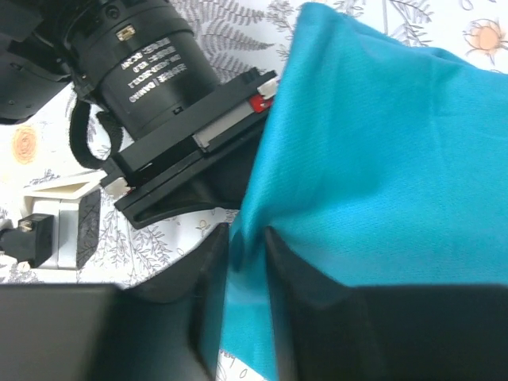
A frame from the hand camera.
Prompt: State whether the teal cloth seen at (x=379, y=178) appears left or right of the gripper.
Response: right

Prompt: Distance the end effector must still advance to come level with the teal cloth? In meters, please.
Response: 0.031

